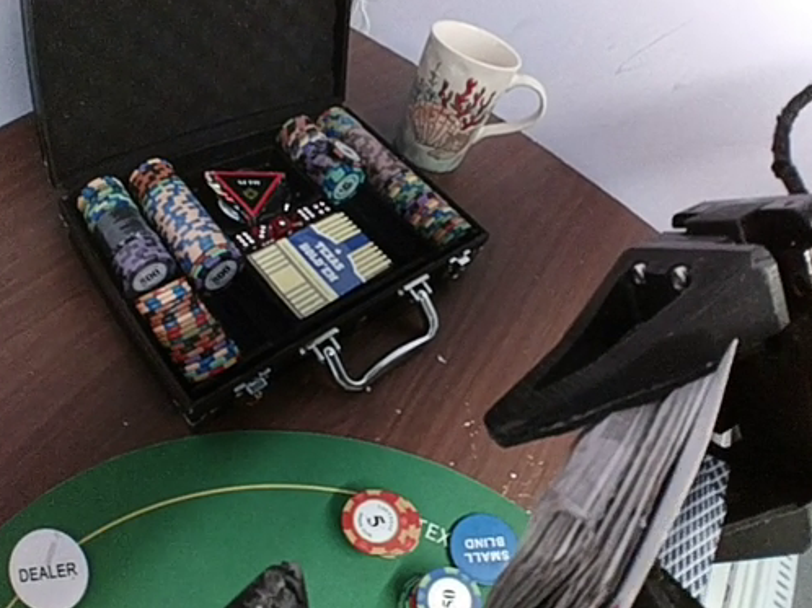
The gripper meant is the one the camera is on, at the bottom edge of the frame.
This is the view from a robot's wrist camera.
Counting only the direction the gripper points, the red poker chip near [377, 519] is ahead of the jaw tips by 160 millimetres.
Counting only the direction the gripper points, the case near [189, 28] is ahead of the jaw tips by 346 millimetres.
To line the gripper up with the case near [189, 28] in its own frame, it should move 217 millimetres to the left and 141 millimetres up.
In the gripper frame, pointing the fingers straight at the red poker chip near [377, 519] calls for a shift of 52 millimetres to the left and 148 millimetres down.
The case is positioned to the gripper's left.
